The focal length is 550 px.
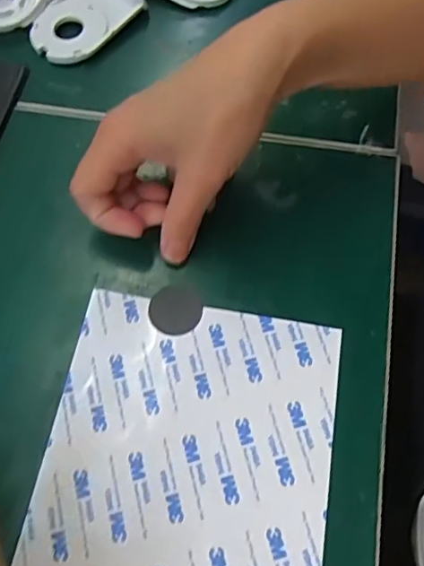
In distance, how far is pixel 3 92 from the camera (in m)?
0.36

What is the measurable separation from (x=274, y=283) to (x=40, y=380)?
14.2cm

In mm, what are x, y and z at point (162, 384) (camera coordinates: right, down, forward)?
(-26, 52, 282)

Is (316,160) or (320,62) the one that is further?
(316,160)

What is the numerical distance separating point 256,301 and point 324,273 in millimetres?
42

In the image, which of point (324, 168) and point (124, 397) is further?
point (324, 168)

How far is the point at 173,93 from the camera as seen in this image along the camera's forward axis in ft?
0.83

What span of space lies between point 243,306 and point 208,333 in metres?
0.02

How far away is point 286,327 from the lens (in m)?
0.29

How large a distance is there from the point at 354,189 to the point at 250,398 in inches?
5.60

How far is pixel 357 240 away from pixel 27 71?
0.25m

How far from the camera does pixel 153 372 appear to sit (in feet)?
0.93

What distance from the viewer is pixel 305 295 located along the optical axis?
0.989 ft

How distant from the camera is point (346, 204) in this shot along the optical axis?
32.8 cm

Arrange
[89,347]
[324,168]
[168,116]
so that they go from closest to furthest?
[168,116] → [89,347] → [324,168]

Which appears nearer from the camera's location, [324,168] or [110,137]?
[110,137]

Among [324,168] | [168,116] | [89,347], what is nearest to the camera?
[168,116]

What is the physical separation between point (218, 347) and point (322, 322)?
57 millimetres

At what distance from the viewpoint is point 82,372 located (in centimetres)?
28.4

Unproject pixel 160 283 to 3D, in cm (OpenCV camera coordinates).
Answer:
(-2.9, 0.0, 30.4)

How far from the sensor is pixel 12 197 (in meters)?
0.33

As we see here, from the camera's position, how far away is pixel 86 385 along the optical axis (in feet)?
0.92

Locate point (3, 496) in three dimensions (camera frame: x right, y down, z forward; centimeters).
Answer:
(-10.6, 10.8, 27.4)
